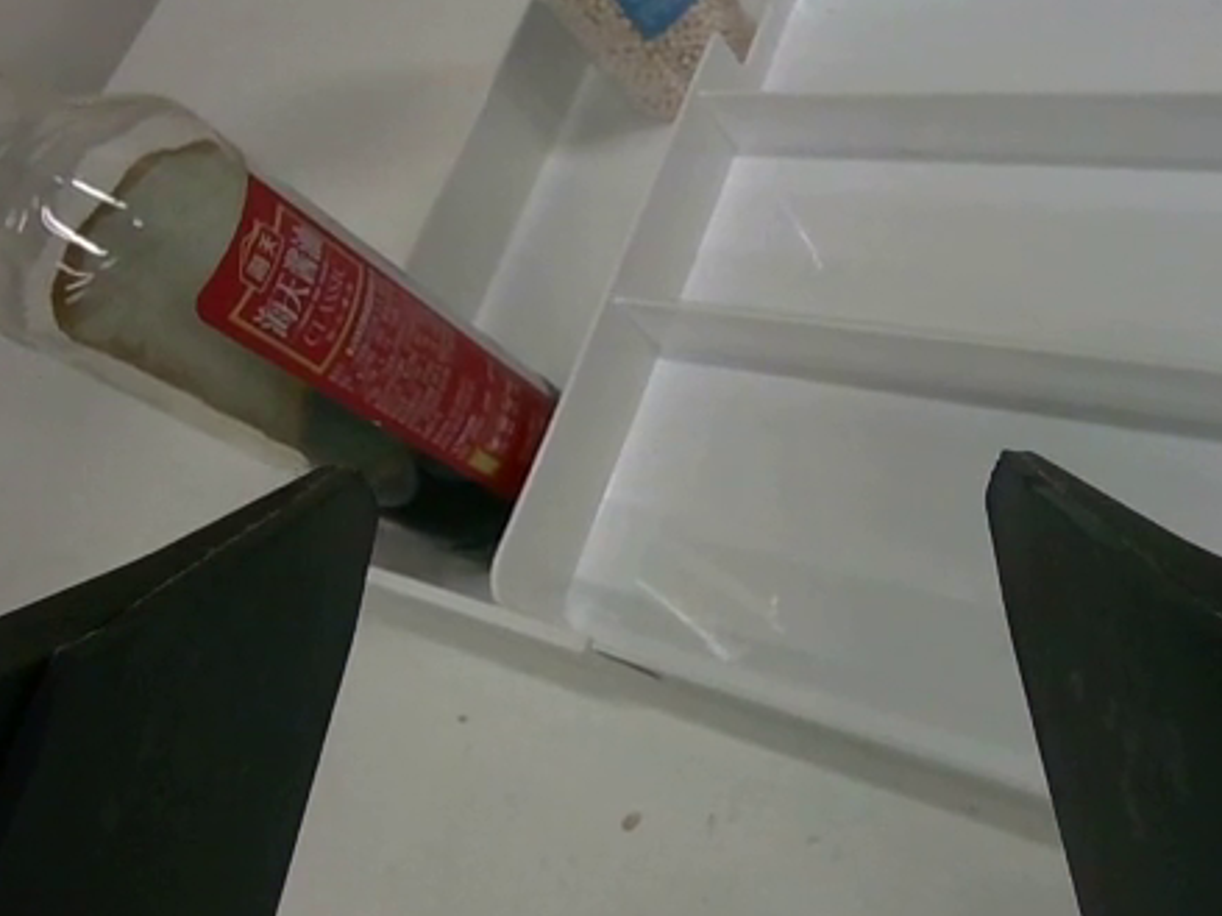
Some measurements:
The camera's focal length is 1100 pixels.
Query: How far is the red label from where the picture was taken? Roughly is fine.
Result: 10 in
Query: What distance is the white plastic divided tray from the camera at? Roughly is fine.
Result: 12 in
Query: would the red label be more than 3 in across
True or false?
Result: false
